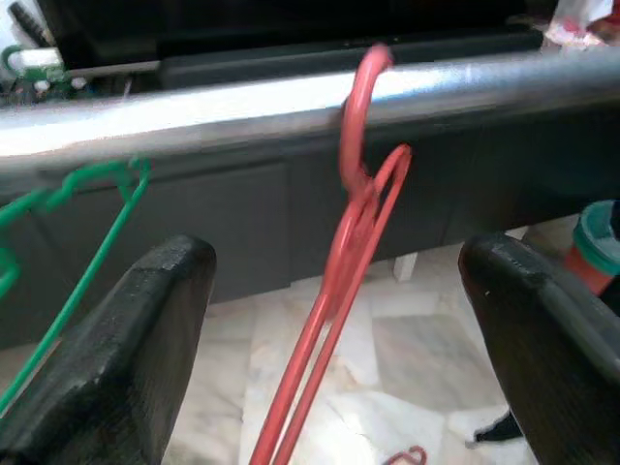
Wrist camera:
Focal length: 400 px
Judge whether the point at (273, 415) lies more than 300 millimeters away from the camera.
No
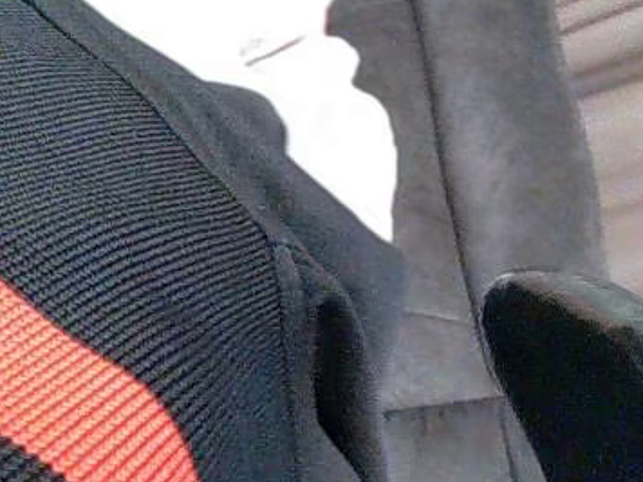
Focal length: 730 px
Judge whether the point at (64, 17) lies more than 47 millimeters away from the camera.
Yes
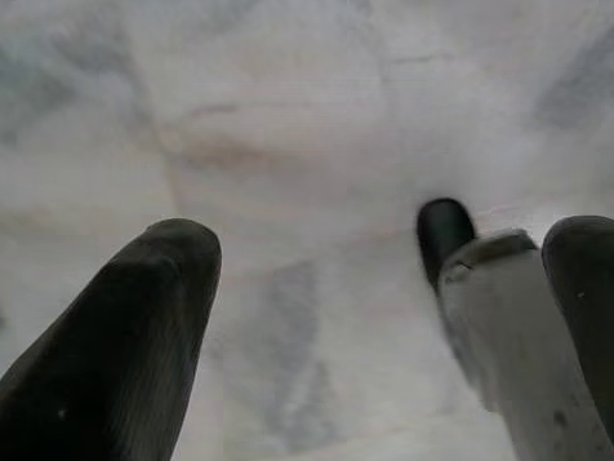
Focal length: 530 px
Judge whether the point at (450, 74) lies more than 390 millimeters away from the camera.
Yes
